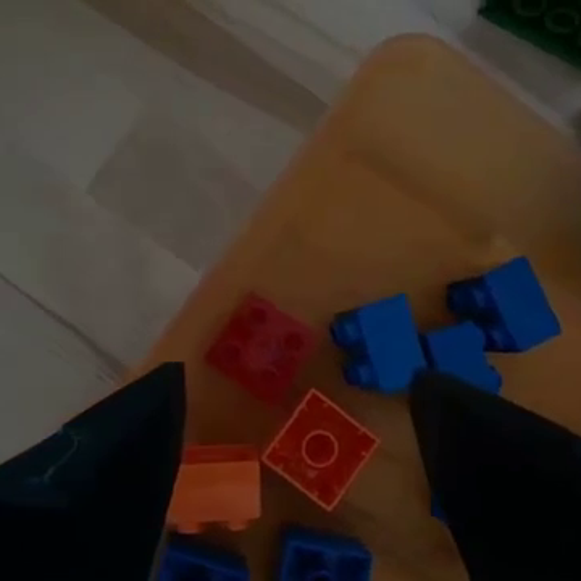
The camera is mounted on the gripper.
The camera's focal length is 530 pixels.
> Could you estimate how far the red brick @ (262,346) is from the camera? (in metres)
The camera is 0.191 m from the red brick @ (262,346).
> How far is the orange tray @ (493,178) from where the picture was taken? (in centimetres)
The orange tray @ (493,178) sits about 19.5 cm away.
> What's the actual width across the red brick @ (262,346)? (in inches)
Roughly 1.2 in.
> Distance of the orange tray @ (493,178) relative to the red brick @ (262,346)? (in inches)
They're about 4.2 in apart.
